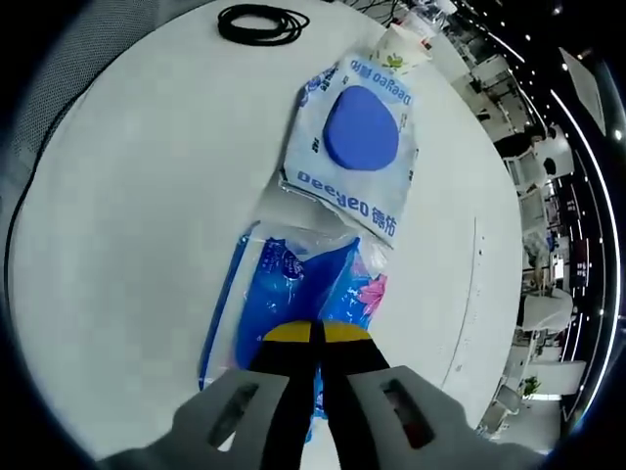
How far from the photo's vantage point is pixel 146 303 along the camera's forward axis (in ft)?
0.300

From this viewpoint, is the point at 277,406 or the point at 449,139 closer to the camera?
the point at 277,406

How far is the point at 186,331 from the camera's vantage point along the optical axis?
0.330ft

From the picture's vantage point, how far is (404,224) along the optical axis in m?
0.193

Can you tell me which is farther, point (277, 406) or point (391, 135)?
point (391, 135)

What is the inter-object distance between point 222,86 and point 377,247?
192 mm

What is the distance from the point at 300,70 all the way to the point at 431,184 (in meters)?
0.206

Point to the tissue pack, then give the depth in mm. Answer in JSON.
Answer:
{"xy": [358, 147], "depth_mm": 166}

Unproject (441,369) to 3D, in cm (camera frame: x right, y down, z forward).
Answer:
(17.2, 19.1, 20.0)

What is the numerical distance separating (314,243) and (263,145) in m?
0.082

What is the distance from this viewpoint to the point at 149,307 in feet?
0.301

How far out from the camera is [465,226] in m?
0.259

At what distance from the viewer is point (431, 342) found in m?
0.193

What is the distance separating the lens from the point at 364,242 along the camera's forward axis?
0.510ft

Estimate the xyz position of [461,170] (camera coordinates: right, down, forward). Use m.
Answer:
(0.251, -0.106, 0.287)

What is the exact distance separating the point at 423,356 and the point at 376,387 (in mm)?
191

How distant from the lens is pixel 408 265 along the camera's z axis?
18.7 centimetres

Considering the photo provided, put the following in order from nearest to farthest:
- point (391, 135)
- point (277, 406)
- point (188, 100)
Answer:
point (277, 406)
point (188, 100)
point (391, 135)

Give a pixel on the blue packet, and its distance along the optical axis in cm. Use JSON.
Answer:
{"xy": [293, 294], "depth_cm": 11.8}
